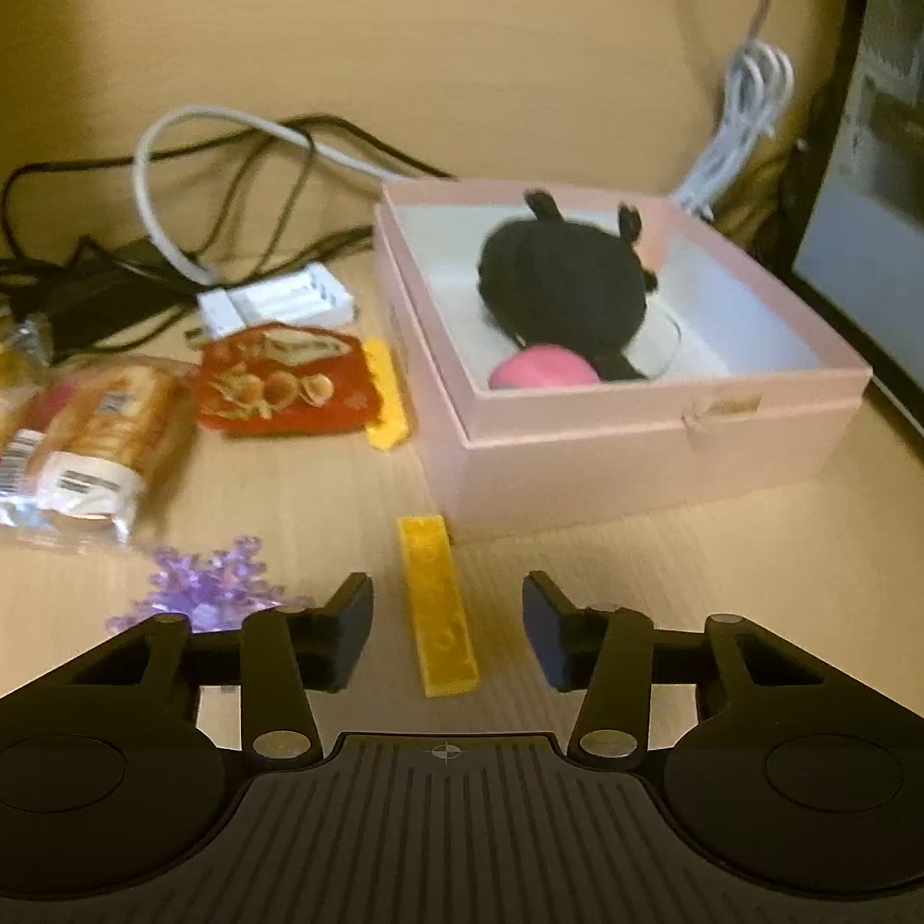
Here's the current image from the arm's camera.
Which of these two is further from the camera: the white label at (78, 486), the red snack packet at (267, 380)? the red snack packet
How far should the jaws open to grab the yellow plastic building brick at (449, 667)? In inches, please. approx. 0.6 in
